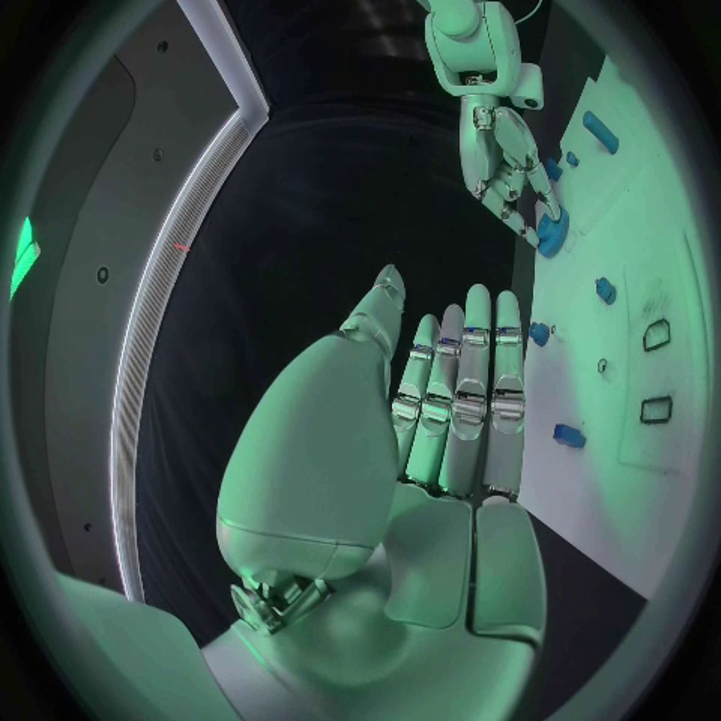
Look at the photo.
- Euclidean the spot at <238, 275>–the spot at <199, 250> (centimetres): 45.9
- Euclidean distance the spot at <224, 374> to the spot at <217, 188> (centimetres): 101.2
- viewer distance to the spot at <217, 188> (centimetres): 92.1
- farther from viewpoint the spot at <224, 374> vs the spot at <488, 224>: spot at <224, 374>
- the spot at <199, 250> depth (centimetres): 88.1
